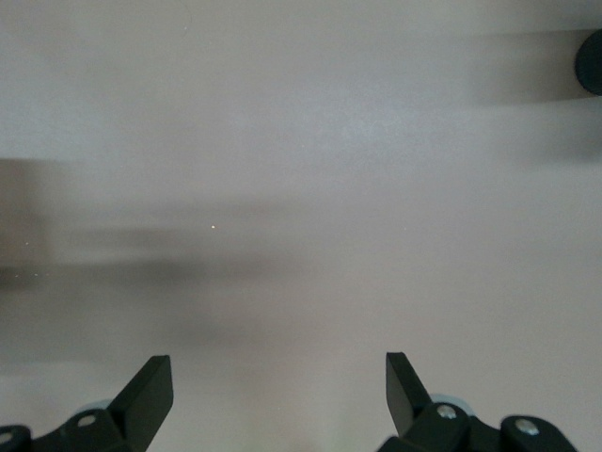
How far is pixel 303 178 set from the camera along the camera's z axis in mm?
575

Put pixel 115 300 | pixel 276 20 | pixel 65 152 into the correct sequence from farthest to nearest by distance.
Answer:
1. pixel 115 300
2. pixel 65 152
3. pixel 276 20

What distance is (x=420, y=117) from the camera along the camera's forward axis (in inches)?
21.84

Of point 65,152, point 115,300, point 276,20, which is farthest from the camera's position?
point 115,300

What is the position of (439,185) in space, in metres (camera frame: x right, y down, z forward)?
(0.216, -0.067, 0.574)

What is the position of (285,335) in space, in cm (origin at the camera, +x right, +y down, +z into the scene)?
(-3.1, 18.6, 62.7)

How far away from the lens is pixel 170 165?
0.573m

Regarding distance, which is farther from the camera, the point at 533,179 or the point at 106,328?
the point at 106,328

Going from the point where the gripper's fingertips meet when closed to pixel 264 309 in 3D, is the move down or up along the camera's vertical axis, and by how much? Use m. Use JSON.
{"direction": "down", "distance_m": 0.079}

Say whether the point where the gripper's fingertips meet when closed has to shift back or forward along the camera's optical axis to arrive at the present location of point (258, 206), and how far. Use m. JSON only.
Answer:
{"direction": "forward", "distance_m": 0.420}

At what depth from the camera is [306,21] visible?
0.531 metres

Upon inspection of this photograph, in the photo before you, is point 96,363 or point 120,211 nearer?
point 120,211

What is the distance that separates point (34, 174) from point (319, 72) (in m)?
0.479

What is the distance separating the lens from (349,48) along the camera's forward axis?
0.537 metres

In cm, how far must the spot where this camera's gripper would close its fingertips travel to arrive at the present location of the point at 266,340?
48.7

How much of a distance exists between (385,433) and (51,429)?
24.26 inches

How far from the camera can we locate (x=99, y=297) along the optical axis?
616mm

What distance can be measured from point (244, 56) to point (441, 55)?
294 millimetres

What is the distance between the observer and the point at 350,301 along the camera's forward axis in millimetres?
613

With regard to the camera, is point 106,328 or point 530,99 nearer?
point 530,99

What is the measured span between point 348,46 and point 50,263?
0.595m

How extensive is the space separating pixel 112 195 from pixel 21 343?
0.321 meters

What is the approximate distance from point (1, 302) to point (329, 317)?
22.20 inches

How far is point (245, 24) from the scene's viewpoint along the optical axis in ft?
1.746

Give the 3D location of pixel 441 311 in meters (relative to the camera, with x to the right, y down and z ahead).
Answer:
(0.234, 0.142, 0.615)

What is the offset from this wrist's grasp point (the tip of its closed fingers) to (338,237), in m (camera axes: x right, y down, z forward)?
(0.067, -0.043, 0.429)

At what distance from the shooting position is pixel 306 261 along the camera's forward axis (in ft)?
1.969
